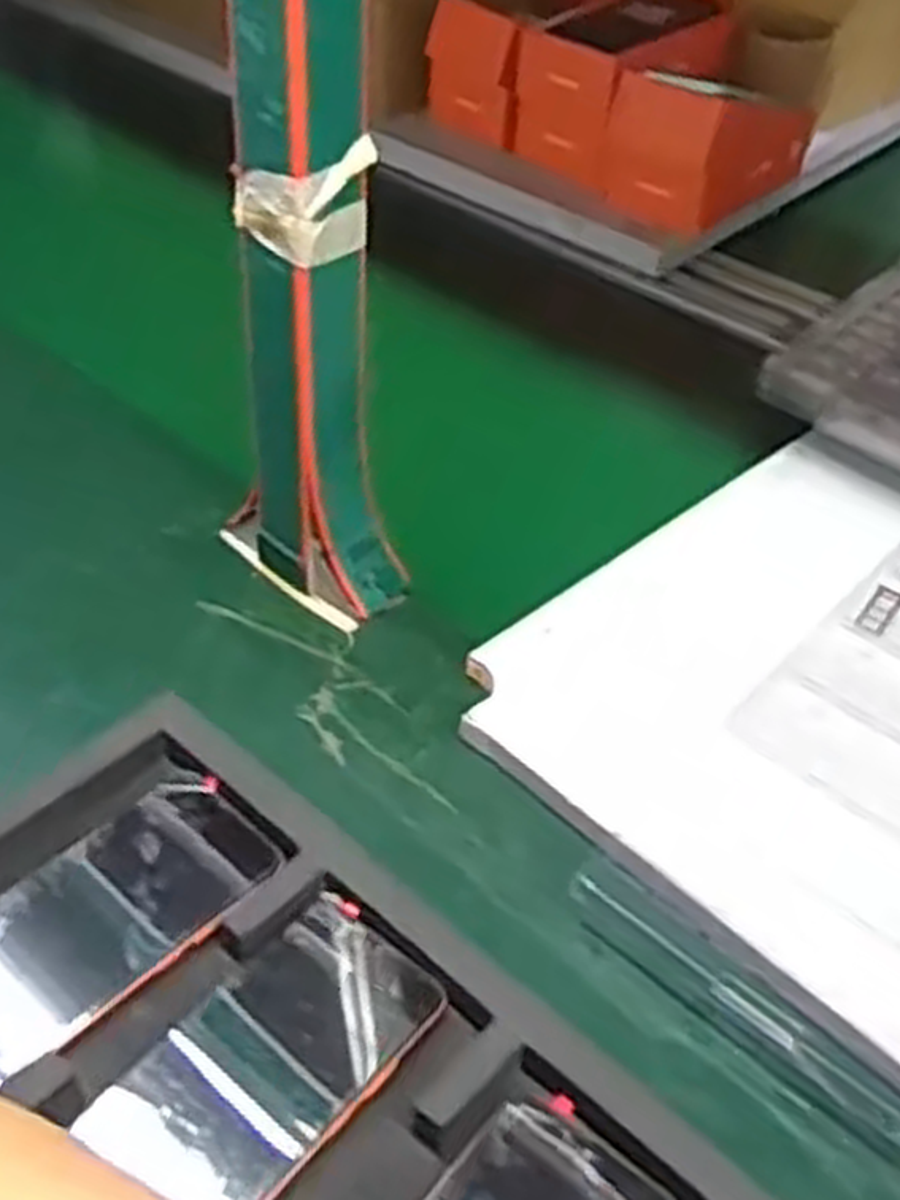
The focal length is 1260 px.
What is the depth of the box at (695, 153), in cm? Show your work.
Endpoints: (608, 120), (800, 171)
Real span ≈ 17.2 cm
Span in pixels = sqrt((800 - 608)^2 + (171 - 120)^2) = 199 px
Depth = focal length * real span / span in pixels = 1260 * 17.2 / 199 = 108.9 cm
